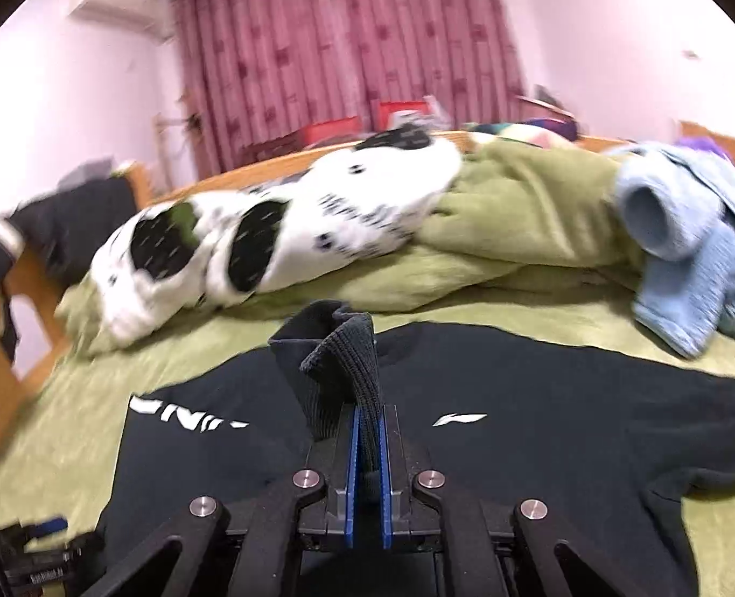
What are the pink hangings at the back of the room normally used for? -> Covering a window
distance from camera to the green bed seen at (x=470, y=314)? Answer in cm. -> 47.7
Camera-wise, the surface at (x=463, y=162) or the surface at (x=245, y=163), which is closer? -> surface at (x=463, y=162)
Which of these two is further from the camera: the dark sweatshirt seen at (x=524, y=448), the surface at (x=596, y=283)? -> surface at (x=596, y=283)
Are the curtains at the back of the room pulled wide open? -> No, they're closed.
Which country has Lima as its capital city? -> Peru
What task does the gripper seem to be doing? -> It seems to be folding a dark long-sleeved top on a bed.
